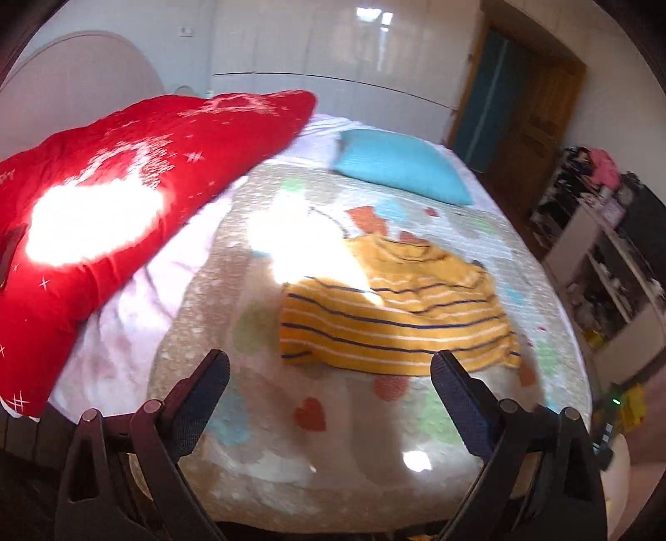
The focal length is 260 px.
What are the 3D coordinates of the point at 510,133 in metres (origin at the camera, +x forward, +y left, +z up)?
(2.122, -2.149, 1.754)

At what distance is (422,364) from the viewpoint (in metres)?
0.34

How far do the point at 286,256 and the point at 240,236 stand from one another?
0.338 feet

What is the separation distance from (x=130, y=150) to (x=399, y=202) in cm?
66.6

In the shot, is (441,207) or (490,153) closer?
(441,207)

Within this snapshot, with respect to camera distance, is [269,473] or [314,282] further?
[314,282]

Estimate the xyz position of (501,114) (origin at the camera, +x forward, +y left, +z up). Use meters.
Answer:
(2.072, -2.042, 1.977)

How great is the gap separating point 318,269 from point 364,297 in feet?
0.32

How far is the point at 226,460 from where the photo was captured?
0.729ft

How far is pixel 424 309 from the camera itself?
1.320 feet

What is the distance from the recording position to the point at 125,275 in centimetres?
33.6

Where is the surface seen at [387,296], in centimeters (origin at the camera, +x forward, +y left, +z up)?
(42.1, -9.7, -2.6)

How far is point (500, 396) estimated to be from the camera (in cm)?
32.0

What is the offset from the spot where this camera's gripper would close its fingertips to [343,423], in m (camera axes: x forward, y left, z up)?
(0.150, -0.017, -0.138)

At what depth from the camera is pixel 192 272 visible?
39.8 cm

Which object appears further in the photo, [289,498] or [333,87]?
[333,87]

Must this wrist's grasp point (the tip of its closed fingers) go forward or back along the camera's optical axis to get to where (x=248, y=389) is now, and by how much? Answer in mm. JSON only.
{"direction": "forward", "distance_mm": 160}

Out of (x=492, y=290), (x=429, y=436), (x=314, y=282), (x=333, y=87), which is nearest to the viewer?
(x=429, y=436)

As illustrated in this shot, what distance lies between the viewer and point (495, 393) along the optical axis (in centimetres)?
32.2

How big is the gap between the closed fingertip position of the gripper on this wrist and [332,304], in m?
0.23

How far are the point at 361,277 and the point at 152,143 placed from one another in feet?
1.67

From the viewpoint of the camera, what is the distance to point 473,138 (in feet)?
7.77

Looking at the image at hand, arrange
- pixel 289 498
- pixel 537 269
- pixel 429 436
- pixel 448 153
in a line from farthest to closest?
pixel 448 153 > pixel 537 269 > pixel 429 436 > pixel 289 498

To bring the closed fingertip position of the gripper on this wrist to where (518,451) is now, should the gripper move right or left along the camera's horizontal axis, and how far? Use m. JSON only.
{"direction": "right", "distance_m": 0.053}

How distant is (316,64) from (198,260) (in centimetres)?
194.3

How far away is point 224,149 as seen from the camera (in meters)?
0.51

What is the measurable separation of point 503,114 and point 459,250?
3005mm
